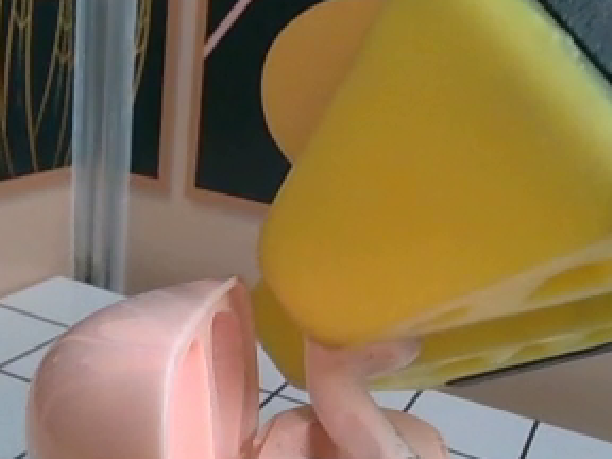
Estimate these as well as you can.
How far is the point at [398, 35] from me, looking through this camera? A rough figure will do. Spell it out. eight centimetres
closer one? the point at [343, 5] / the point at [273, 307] the point at [273, 307]
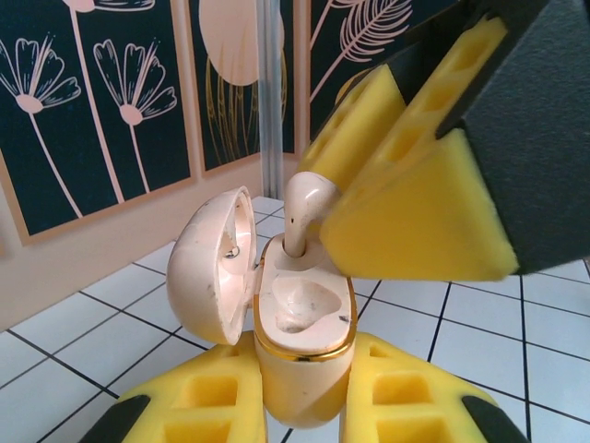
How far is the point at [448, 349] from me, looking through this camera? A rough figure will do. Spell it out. forty-four centimetres
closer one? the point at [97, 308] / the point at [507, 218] the point at [507, 218]
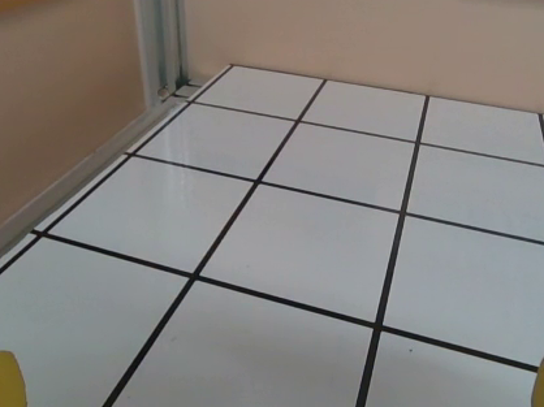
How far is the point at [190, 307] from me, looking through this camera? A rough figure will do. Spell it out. twenty-six centimetres
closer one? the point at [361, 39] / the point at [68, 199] the point at [68, 199]
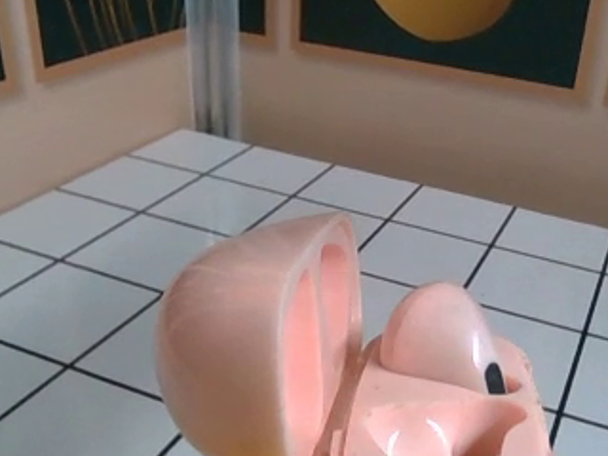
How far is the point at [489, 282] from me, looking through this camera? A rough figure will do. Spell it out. sixty centimetres
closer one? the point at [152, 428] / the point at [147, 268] the point at [152, 428]
